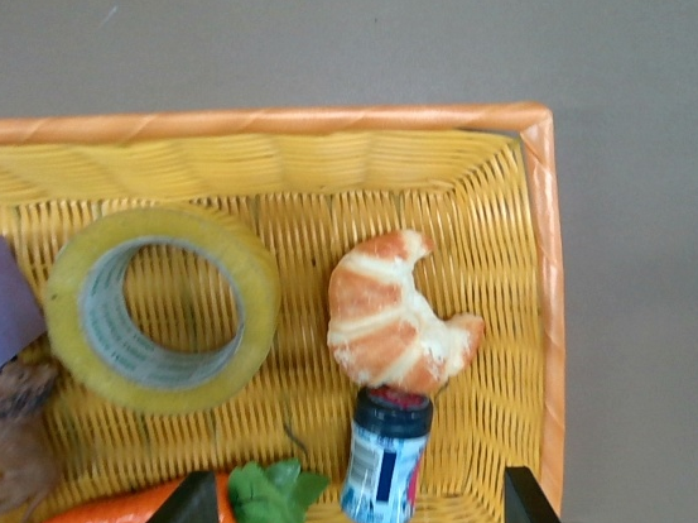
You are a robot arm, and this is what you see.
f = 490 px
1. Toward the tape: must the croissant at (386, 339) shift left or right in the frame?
left
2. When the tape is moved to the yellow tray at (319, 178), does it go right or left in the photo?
right
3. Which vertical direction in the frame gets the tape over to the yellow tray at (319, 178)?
up
